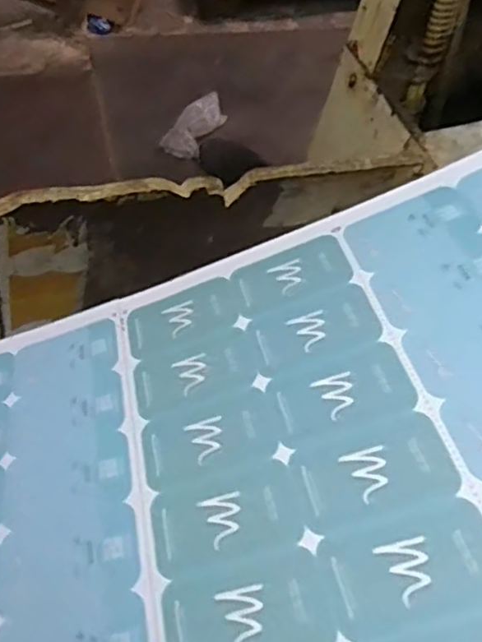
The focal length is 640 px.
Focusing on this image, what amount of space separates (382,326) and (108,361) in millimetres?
219

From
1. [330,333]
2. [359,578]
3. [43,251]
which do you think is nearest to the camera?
[359,578]

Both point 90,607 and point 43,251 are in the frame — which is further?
point 43,251

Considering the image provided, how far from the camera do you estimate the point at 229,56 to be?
144.6cm

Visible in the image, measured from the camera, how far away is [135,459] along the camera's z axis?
18.80 inches

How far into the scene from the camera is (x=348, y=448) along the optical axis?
44.5cm

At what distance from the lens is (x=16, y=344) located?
574 millimetres

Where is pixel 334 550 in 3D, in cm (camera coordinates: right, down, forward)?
(5.0, 12.7, 41.3)

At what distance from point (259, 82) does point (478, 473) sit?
1.240m

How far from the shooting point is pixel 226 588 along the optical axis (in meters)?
0.414

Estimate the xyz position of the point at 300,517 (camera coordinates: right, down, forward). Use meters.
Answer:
(0.033, 0.114, 0.428)

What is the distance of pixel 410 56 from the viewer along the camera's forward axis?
839mm

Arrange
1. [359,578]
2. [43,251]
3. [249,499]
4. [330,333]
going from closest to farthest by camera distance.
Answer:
1. [359,578]
2. [249,499]
3. [330,333]
4. [43,251]

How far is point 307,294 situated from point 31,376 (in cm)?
24.0

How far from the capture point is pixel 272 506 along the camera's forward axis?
0.436 metres

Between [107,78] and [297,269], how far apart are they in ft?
3.456

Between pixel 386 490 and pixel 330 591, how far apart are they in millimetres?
66

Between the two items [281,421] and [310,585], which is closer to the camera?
[310,585]

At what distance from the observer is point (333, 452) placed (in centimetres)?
44.5

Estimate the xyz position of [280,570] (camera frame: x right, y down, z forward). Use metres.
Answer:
(0.020, 0.140, 0.414)

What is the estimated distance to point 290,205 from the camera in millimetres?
737

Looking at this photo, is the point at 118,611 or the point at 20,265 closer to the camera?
the point at 118,611

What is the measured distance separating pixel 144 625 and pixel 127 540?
0.165 ft
